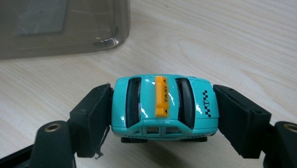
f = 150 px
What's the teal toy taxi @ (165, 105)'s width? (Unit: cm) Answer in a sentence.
The teal toy taxi @ (165, 105) is approximately 3.5 centimetres in width.
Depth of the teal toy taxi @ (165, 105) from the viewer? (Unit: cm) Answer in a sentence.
The estimated depth of the teal toy taxi @ (165, 105) from the camera is 7.5 centimetres.
